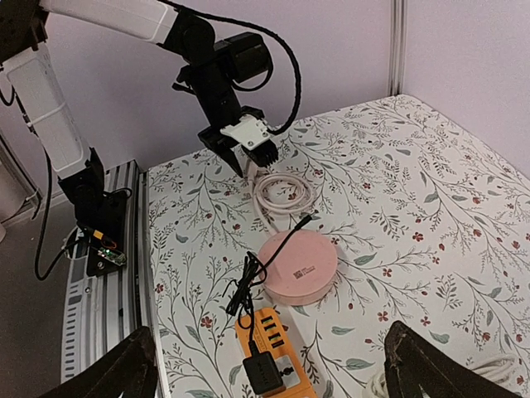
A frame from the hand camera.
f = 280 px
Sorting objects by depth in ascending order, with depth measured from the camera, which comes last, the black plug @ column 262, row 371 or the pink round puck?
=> The pink round puck.
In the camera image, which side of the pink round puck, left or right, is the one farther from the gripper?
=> Right.
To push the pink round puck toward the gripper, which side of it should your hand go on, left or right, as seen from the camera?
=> Right.
